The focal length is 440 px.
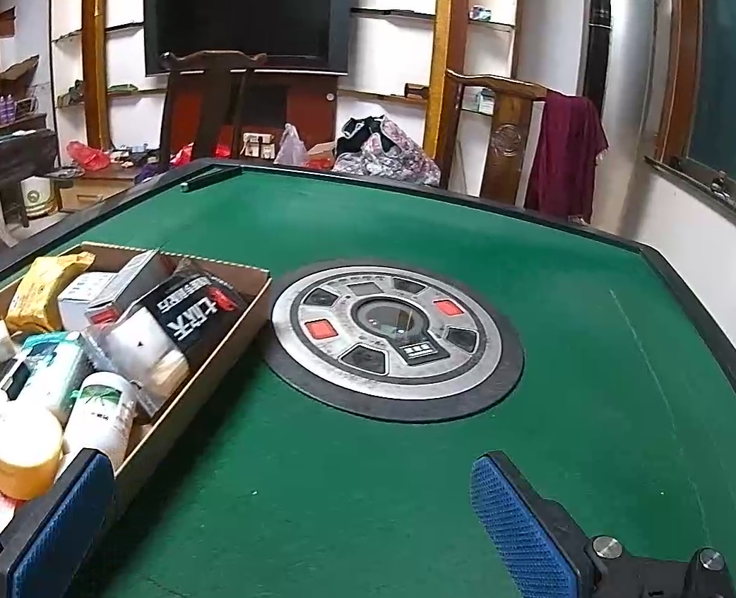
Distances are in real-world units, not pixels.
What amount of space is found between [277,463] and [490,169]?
4.090 feet

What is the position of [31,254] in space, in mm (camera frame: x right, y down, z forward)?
(-368, -57, 375)

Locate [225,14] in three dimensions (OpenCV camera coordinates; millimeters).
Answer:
(-679, -1542, 1876)

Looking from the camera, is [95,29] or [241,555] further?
[95,29]

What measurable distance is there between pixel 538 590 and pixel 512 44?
2205mm

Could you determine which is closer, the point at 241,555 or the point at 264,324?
the point at 241,555

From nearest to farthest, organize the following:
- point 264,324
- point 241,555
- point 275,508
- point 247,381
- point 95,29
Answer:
point 241,555 → point 275,508 → point 247,381 → point 264,324 → point 95,29

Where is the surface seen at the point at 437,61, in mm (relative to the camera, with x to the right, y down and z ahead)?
(388, -1172, 1925)

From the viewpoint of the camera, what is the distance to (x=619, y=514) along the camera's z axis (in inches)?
8.40

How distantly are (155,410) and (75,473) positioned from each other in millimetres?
158

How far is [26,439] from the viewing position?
14.2 cm

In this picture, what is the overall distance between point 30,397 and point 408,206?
22.00 inches

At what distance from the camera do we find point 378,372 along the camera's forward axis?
0.302 m

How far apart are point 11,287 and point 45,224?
2697mm

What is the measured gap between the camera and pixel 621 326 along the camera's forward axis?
42.1cm

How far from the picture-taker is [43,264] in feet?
0.920

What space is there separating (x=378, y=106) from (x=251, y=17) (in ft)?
2.710

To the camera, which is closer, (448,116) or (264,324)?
(264,324)

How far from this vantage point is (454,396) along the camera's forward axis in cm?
29.0

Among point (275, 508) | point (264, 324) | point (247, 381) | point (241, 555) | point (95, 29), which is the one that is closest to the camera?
point (241, 555)

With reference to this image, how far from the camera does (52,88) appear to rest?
7.063ft

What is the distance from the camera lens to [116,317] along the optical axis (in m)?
0.246

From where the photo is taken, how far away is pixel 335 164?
6.684 feet
